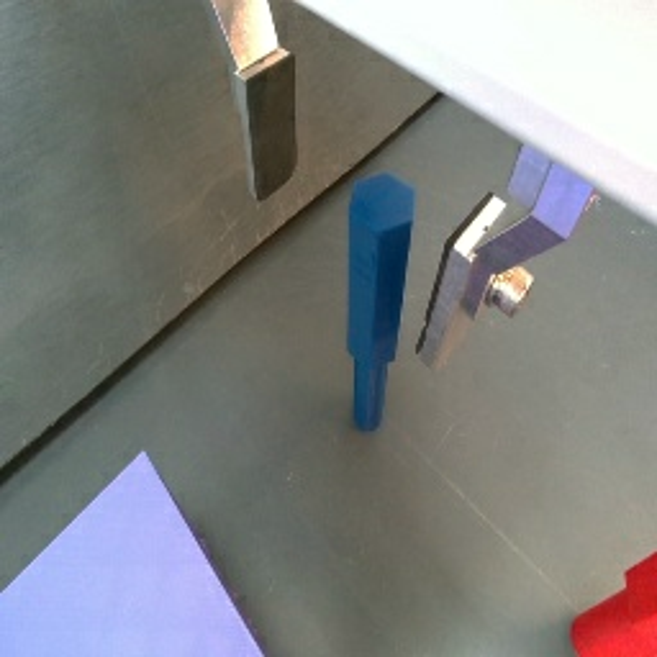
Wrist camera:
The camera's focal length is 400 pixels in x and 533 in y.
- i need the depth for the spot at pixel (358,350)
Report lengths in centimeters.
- Approximately 16.1cm.
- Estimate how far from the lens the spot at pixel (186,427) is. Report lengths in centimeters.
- Approximately 20.6cm.
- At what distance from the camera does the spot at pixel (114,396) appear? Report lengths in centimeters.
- Approximately 21.7cm.
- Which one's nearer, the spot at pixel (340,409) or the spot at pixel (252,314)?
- The spot at pixel (340,409).
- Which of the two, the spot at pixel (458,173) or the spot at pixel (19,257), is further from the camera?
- The spot at pixel (458,173).
